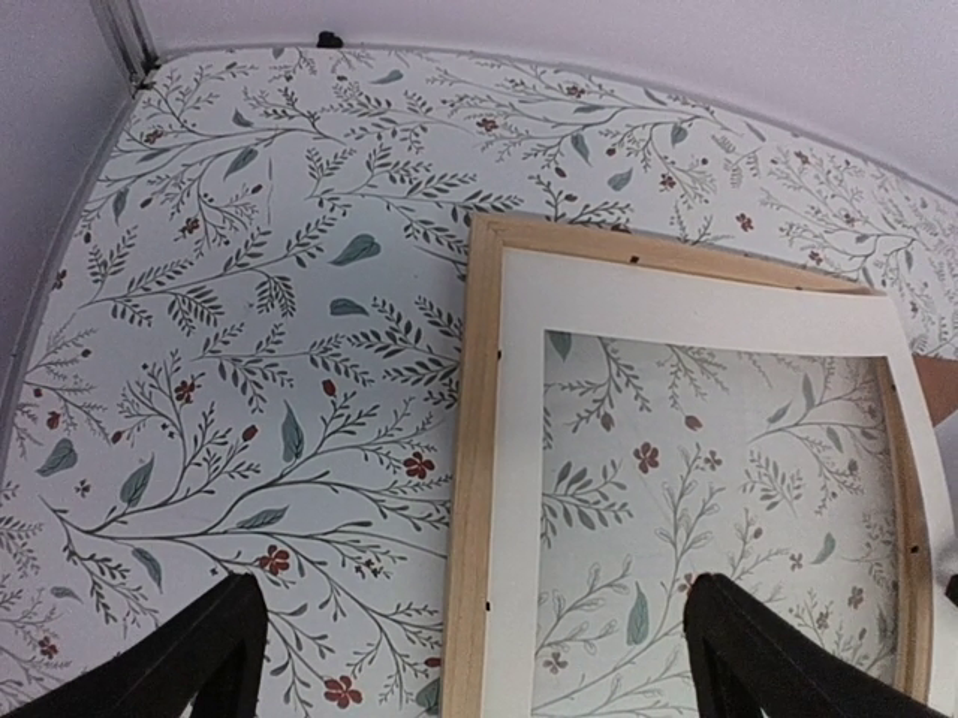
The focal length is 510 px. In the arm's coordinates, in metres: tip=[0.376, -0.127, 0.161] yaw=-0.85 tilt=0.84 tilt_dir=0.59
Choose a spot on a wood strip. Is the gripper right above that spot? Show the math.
Wood strip: at (470, 522)
Where the gripper would land: (432, 572)
Offset right in the image ≈ 0.016 m
Offset up in the image ≈ 0.026 m
Image right, in the arm's axes = (cos(yaw), sin(yaw)) = (cos(-0.85), sin(-0.85)) = (0.660, -0.751)
Image up, in the arm's axes = (-sin(yaw), cos(yaw)) = (0.751, 0.660)
Move = offset right × image right + offset up × image up = 0.016 × (0.660, -0.751) + 0.026 × (0.751, 0.660) = (0.030, 0.005) m
New position = tip + move = (0.376, -0.127) + (0.030, 0.005) = (0.406, -0.122) m
Length of the move = √(0.030² + 0.005²) = 0.030 m
Lined up (within 0.02 m)? 0.030 ≥ 0.02, so no
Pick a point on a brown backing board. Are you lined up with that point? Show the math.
Brown backing board: at (500, 232)
Where the gripper would land: (432, 572)
Offset right in the image ≈ 0.034 m
Offset up in the image ≈ 0.184 m
Image right, in the arm's axes = (cos(yaw), sin(yaw)) = (cos(-0.85), sin(-0.85)) = (0.660, -0.751)
Image up, in the arm's axes = (-sin(yaw), cos(yaw)) = (0.751, 0.660)
Move = offset right × image right + offset up × image up = 0.034 × (0.660, -0.751) + 0.184 × (0.751, 0.660) = (0.161, 0.096) m
New position = tip + move = (0.376, -0.127) + (0.161, 0.096) = (0.537, -0.031) m
Length of the move = √(0.161² + 0.096²) = 0.187 m
Lined up (within 0.02 m)? 0.187 ≥ 0.02, so no
